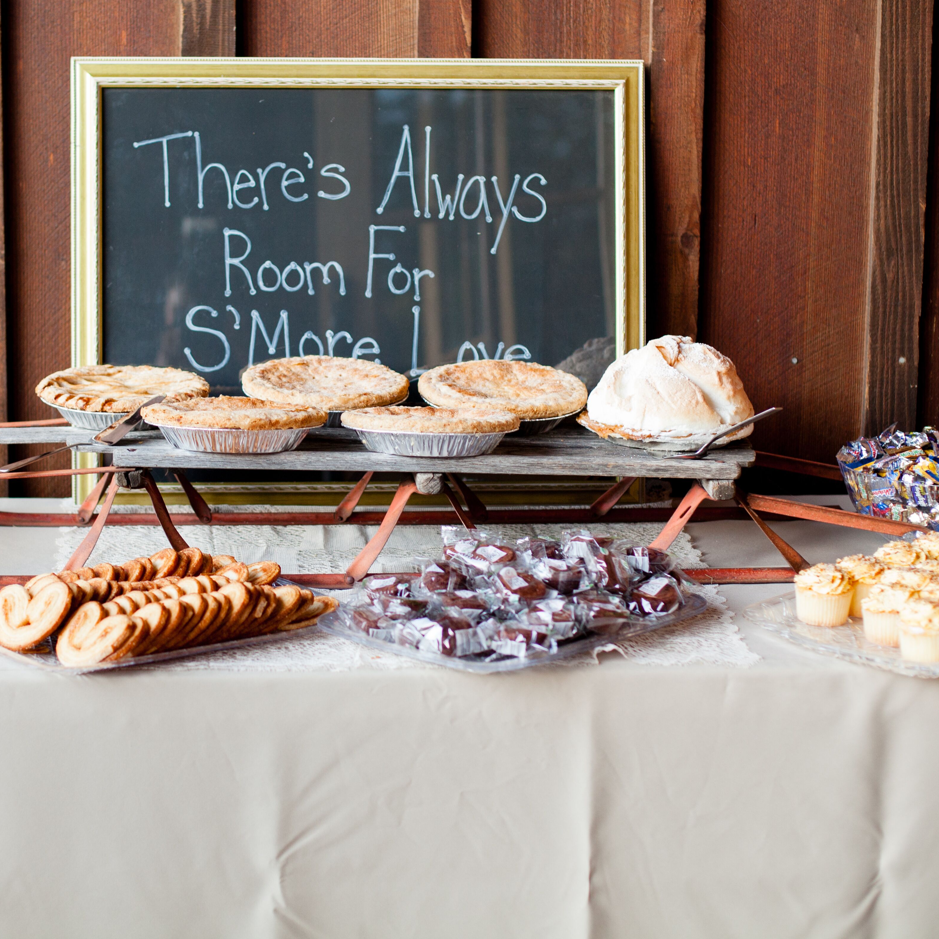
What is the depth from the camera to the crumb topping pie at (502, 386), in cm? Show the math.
Edge pixels: (419, 378), (587, 398)
True size across the line of sight ≈ 33.1 cm
Size in the image = √((587 - 419)² + (398 - 378)²) = 169 px
Focal length ≈ 1090 px
Depth = focal length · true size / size in the image = 1090 · 33.1 / 169 = 213.5 cm
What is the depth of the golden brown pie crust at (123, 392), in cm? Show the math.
Edge pixels: (36, 387), (209, 391)
True size across the line of sight ≈ 34.0 cm
Size in the image = √((209 - 36)² + (391 - 387)²) = 173 px
Depth = focal length · true size / size in the image = 1090 · 34.0 / 173 = 214.2 cm
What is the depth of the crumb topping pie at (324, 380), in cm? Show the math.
Edge pixels: (240, 379), (408, 387)
True size across the line of sight ≈ 32.7 cm
Size in the image = √((408 - 240)² + (387 - 379)²) = 168 px
Depth = focal length · true size / size in the image = 1090 · 32.7 / 168 = 212.2 cm
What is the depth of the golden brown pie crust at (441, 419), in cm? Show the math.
Edge pixels: (340, 417), (520, 423)
True size across the line of sight ≈ 30.6 cm
Size in the image = √((520 - 340)² + (423 - 417)²) = 180 px
Depth = focal length · true size / size in the image = 1090 · 30.6 / 180 = 185.3 cm
